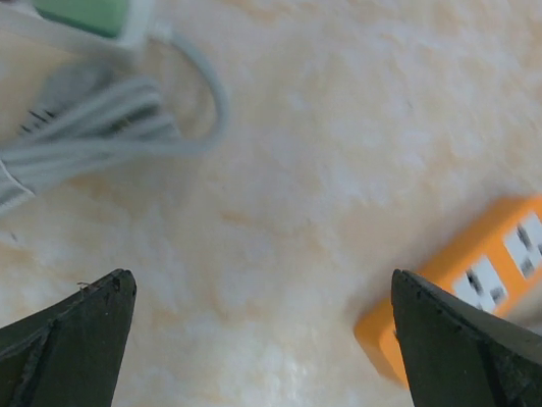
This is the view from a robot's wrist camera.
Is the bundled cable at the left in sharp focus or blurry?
Blurry

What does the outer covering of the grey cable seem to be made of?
Plastic or rubber

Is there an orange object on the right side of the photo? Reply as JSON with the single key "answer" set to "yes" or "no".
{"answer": "yes"}

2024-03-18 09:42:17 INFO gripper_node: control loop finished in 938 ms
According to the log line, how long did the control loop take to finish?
938 ms

Straight-line distance, gripper fingertips to the spot at (141,16) (mm)? Leave out the unit.
164

